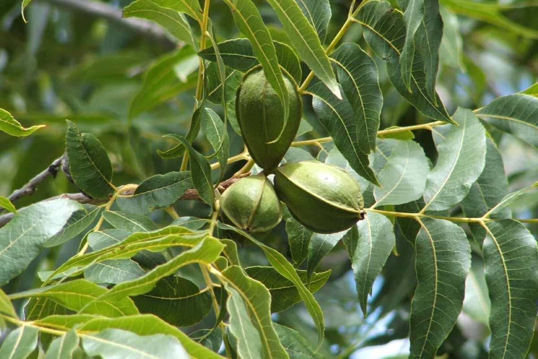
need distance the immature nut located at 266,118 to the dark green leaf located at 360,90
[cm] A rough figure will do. 5 cm
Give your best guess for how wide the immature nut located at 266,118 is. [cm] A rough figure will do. 3 cm
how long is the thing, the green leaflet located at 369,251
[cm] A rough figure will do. 5 cm
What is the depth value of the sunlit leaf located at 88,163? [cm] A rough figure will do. 49 cm
